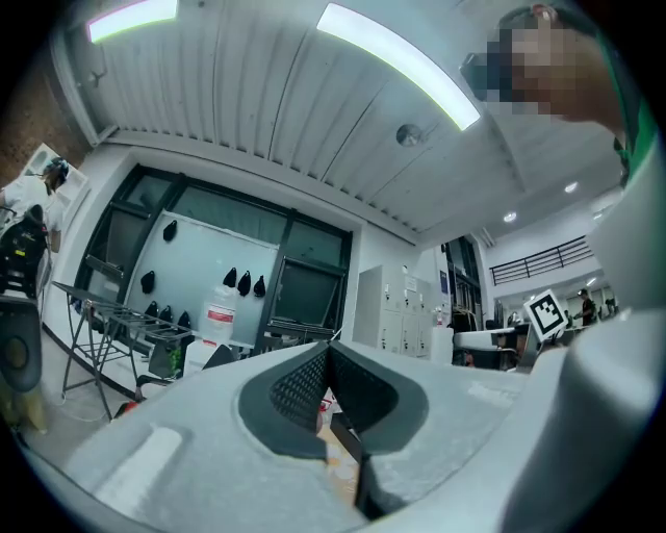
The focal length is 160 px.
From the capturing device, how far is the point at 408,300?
1600mm

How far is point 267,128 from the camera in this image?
1.336 meters

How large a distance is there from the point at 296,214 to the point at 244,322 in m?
1.562

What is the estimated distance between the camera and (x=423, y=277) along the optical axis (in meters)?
2.585

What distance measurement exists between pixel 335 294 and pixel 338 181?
1549 millimetres

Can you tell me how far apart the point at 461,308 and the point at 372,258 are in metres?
2.559

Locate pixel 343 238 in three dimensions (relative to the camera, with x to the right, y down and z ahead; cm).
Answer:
(24.0, -41.6, 254.0)

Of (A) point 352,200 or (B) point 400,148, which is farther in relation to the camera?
(A) point 352,200

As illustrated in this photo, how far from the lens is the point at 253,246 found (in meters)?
1.853

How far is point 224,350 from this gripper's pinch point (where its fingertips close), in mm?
943

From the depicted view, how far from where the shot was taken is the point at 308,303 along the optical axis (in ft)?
6.724

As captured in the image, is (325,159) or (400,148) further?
(325,159)

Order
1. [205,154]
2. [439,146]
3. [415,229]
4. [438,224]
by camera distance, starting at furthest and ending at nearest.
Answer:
1. [415,229]
2. [438,224]
3. [205,154]
4. [439,146]

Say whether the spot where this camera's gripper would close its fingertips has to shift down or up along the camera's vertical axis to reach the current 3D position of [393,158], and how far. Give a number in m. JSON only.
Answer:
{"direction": "up", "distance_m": 1.247}

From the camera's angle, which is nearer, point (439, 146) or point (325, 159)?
point (439, 146)

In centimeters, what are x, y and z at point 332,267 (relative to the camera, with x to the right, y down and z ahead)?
(4.4, 3.7, 214.5)

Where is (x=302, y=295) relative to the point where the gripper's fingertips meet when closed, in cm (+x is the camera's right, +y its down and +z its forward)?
(-36.1, 35.3, 191.8)

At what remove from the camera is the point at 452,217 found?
6.931 ft

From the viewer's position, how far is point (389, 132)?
1.242m

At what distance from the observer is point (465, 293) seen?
394.5cm

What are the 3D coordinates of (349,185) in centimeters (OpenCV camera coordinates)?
(27.2, -107.6, 201.6)

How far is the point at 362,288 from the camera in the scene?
5.862 feet

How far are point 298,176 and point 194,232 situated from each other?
4.918ft

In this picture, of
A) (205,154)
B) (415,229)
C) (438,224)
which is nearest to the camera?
(205,154)

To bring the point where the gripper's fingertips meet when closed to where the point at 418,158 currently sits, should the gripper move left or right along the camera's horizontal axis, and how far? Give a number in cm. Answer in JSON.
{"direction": "right", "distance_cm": 99.3}

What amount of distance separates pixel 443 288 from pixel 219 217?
162.95 inches

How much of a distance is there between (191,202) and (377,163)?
2.457 metres
